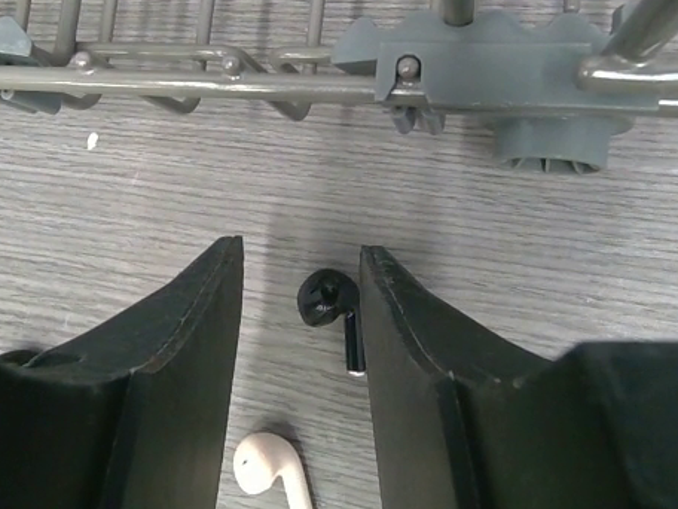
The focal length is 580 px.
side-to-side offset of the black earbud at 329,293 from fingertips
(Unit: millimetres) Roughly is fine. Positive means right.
+8
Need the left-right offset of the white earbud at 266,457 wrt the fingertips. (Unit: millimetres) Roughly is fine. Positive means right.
-9
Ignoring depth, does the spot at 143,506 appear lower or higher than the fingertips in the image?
lower
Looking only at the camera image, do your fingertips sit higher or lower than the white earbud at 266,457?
higher
